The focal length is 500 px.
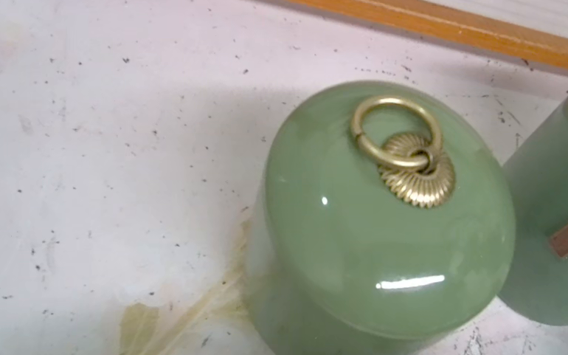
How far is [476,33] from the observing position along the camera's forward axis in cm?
25.7

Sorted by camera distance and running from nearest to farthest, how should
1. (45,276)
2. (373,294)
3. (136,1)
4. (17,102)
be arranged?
1. (373,294)
2. (45,276)
3. (17,102)
4. (136,1)

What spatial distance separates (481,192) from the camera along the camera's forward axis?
5.21 inches

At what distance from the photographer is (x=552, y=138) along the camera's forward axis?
171 millimetres

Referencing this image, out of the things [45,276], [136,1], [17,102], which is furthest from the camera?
[136,1]

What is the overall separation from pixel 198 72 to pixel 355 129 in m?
0.129

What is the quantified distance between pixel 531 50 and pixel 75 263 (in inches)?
9.34

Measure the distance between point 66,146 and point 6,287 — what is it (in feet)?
0.183

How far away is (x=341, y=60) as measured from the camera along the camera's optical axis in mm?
262

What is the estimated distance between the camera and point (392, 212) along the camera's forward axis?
12.3 cm

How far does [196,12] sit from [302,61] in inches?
2.09

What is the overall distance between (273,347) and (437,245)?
0.280 feet

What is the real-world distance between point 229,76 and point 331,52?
0.055 m

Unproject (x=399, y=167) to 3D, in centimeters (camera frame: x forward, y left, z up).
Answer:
(12.4, -3.0, 0.2)

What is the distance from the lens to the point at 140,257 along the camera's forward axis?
0.196 m

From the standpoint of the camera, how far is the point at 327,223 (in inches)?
4.82

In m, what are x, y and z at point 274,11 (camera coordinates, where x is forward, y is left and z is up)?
(0.271, 0.002, 0.076)

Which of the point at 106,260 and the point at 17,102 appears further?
the point at 17,102

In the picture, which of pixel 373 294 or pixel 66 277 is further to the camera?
pixel 66 277

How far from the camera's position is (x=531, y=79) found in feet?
0.923

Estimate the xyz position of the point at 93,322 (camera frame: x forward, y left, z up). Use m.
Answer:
(0.182, 0.065, -0.049)

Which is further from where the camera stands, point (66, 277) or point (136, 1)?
point (136, 1)

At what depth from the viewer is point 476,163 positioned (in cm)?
13.7
